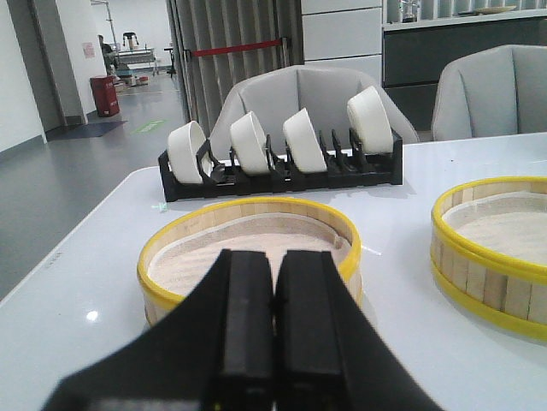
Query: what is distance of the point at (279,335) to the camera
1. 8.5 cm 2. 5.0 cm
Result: 1. 8.5 cm
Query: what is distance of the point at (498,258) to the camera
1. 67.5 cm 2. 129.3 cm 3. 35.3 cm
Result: 3. 35.3 cm
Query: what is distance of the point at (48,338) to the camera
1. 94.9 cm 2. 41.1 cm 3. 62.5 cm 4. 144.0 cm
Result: 2. 41.1 cm
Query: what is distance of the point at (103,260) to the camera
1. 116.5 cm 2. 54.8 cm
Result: 2. 54.8 cm
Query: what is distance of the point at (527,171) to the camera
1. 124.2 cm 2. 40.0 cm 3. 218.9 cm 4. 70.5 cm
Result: 4. 70.5 cm
